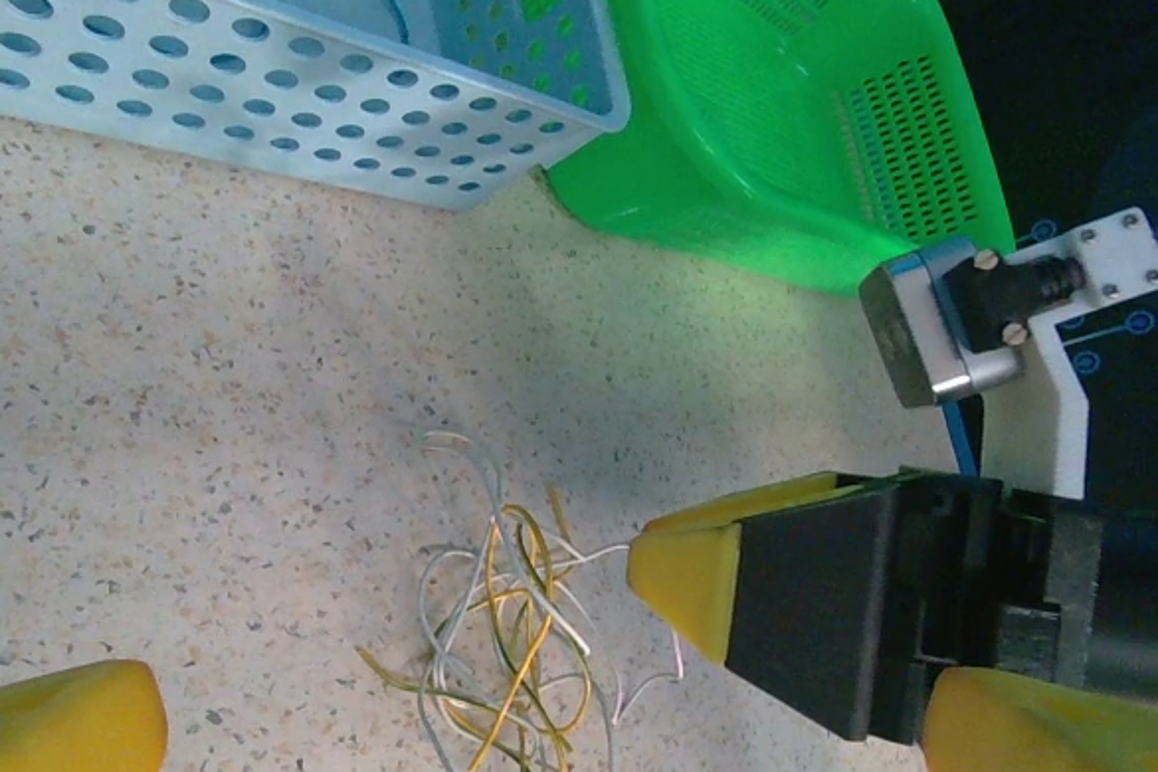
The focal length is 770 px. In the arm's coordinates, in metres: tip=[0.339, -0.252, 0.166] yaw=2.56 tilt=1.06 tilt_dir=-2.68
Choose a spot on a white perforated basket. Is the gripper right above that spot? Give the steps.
White perforated basket: pixel (123, 44)
Going straight down, the gripper lands at: (152, 716)
Gap right in the picture ≈ -0.051 m
Gap up in the picture ≈ 0.153 m
Picture right, in the arm's axes = (cos(yaw), sin(yaw)) = (cos(2.56), sin(2.56)) = (-0.836, 0.549)
Picture up, in the arm's axes = (-sin(yaw), cos(yaw)) = (-0.549, -0.836)
Move = gap right · picture right + gap up · picture up = -0.051 · (-0.836, 0.549) + 0.153 · (-0.549, -0.836) = (-0.041, -0.156) m
New position = tip + move = (0.339, -0.252) + (-0.041, -0.156) = (0.298, -0.408) m
Distance to move = √((-0.041)² + (-0.156)²) = 0.161 m
Lined up (within 0.02 m)? 0.161 ≥ 0.02, so no
